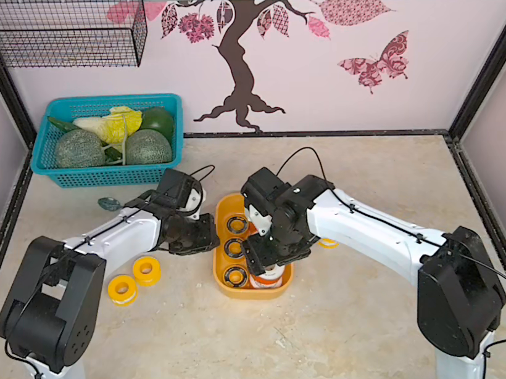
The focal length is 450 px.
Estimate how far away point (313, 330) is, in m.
0.893
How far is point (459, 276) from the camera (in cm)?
55.7
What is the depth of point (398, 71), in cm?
114.2
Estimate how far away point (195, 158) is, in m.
1.198
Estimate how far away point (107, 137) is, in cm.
114.6
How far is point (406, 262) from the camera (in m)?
0.527
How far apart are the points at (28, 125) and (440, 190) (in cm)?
108.8
